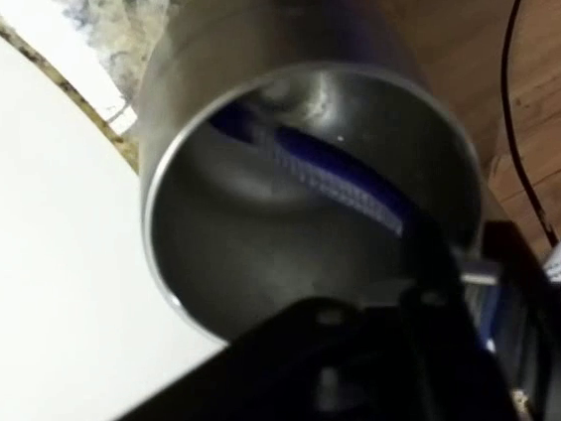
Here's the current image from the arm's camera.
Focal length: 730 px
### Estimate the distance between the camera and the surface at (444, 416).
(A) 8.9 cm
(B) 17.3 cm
A

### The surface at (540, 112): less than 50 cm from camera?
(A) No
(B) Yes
A

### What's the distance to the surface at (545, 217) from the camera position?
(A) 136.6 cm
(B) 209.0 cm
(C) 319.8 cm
A

